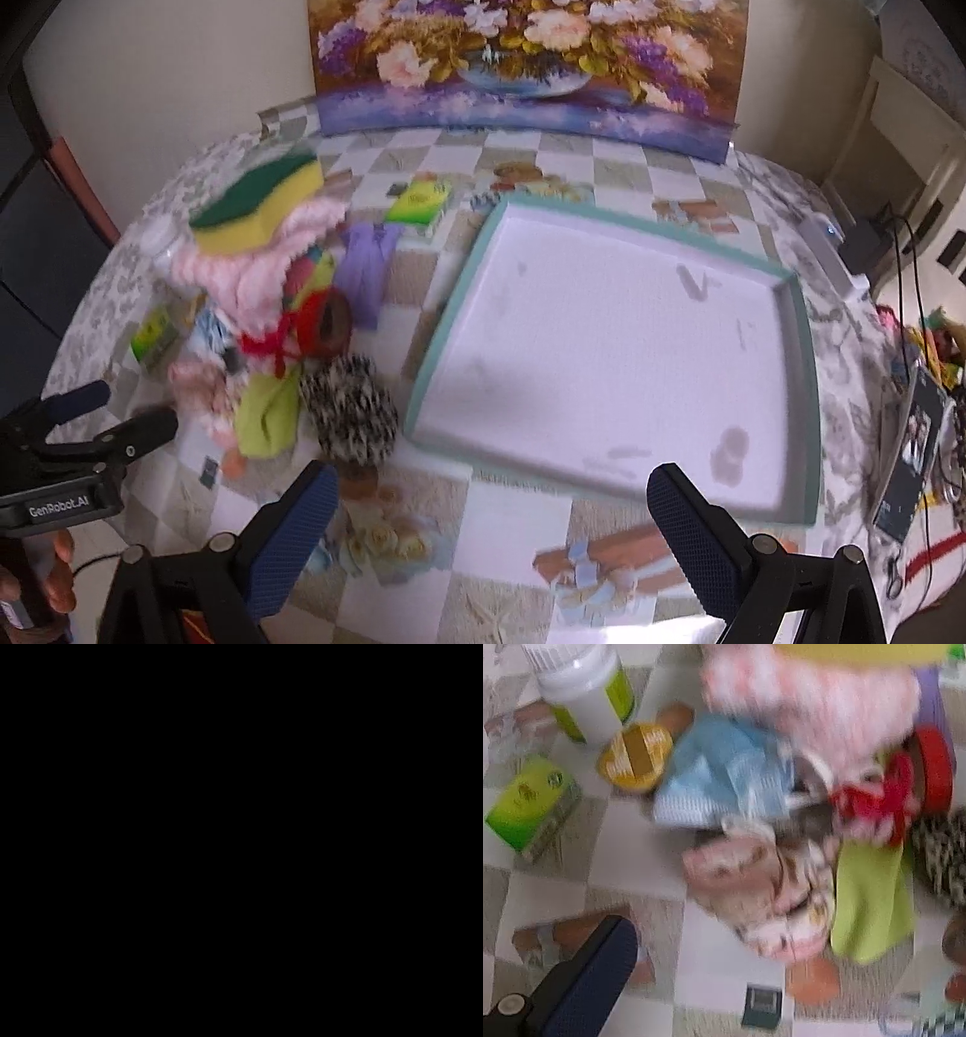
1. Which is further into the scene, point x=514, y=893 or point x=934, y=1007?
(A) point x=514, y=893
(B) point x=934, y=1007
A
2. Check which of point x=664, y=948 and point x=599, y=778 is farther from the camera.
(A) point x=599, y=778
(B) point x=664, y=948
A
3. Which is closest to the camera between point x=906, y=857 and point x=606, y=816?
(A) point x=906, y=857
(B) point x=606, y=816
A
